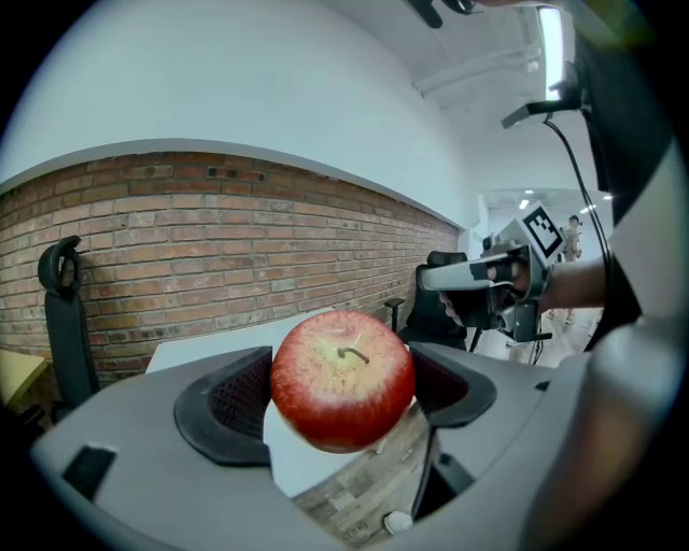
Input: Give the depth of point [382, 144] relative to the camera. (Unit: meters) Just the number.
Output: 0.783
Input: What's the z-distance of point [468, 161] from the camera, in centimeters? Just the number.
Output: 210.4
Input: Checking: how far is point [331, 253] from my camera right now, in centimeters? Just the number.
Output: 82.1
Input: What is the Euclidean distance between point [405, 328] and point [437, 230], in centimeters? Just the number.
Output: 124.4
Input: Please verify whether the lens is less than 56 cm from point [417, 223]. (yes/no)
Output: No.
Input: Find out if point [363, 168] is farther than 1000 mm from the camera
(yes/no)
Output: No.
